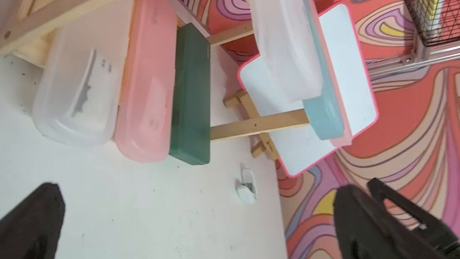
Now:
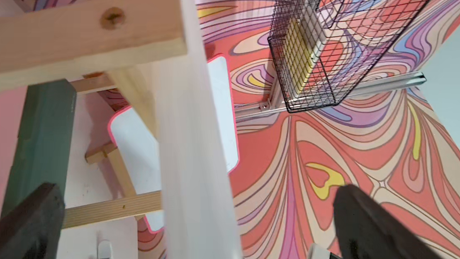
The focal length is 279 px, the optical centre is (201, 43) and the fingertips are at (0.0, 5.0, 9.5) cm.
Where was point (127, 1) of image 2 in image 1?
out of view
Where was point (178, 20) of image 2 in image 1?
out of view
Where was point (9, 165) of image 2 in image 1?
[173, 85]
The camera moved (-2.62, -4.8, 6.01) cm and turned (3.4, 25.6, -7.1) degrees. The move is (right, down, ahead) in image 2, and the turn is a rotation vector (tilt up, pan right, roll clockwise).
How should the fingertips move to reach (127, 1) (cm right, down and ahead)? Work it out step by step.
Match in image 1: out of view, so can't triangulate
Depth by eye ≈ 8.0 cm
Right of the camera = (x - centre x) * depth / focal length = (127 - 201) * 8.0 / 279 = -2.1 cm
Down from the camera = (y - centre y) * depth / focal length = (1 - 43) * 8.0 / 279 = -1.2 cm
From the fingertips = (right, down, depth) - fingertips = (-2.1, -1.2, 8.0) - (0.0, 5.0, 9.5) = (-2.1, -6.2, -1.5) cm
Is that point where the fingertips would close? no
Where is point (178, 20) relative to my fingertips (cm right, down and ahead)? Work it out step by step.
Match in image 1: out of view, so can't triangulate
Depth by eye ≈ 7.6 cm
Right of the camera = (x - centre x) * depth / focal length = (178 - 201) * 7.6 / 279 = -0.6 cm
Down from the camera = (y - centre y) * depth / focal length = (20 - 43) * 7.6 / 279 = -0.6 cm
From the fingertips = (right, down, depth) - fingertips = (-0.6, -0.6, 7.6) - (0.0, 5.0, 9.5) = (-0.6, -5.6, -1.9) cm
Is that point where the fingertips would close? no
